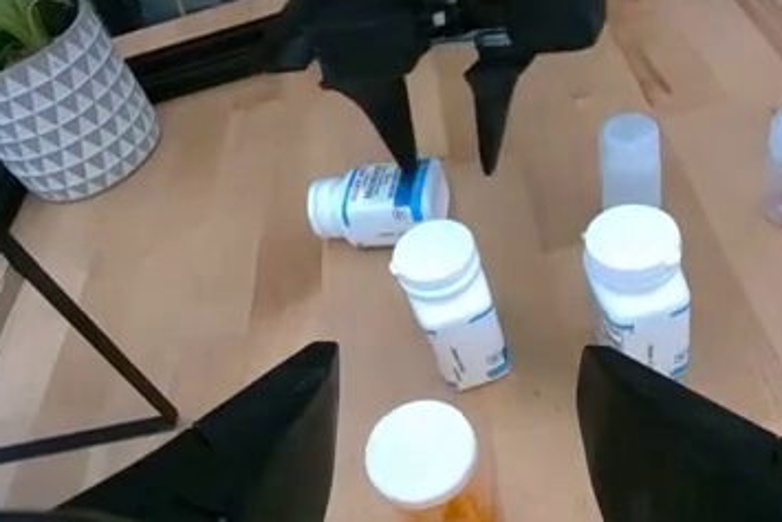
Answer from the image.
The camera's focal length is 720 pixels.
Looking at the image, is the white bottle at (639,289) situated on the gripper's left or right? right
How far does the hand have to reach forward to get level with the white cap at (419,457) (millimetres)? 144
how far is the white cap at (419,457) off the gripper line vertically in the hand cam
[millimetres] 117 down
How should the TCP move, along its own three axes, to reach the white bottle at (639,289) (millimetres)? 92 right / 62 down / 185 forward
